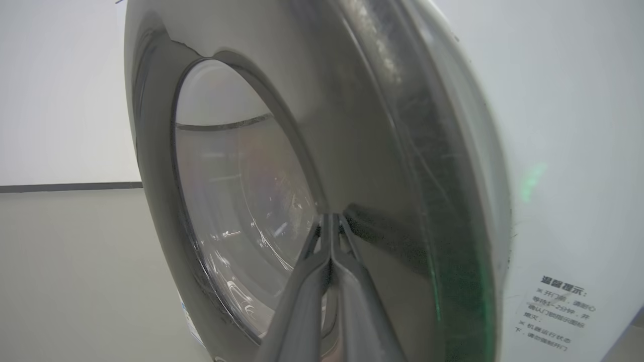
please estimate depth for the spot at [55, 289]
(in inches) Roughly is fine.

28 in.

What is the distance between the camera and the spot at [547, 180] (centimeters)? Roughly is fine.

10 cm.

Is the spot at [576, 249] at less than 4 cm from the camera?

Nope.

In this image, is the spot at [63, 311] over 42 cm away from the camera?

Yep.

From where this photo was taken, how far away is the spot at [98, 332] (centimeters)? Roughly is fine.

60 cm.

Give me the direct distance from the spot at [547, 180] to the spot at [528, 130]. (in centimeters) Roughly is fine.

2 cm.

